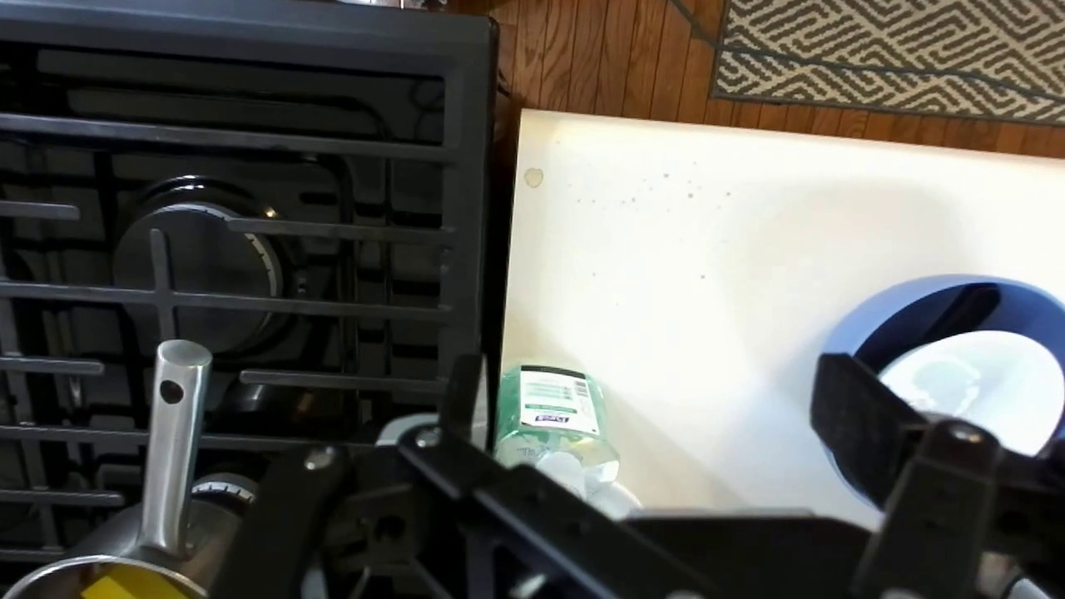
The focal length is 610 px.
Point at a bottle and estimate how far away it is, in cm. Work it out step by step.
Position in the image: (552, 408)
Edge pixels: (497, 417), (607, 436)
Apparent size = sqrt((607 - 497)**2 + (436 - 417)**2) = 112 px
Physical size ~ 7.0 cm
Depth = focal length * physical size / apparent size = 610 * 7.0 / 112 = 38.1 cm
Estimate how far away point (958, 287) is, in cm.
36.6
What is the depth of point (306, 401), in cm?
44.6
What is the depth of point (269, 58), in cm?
35.3
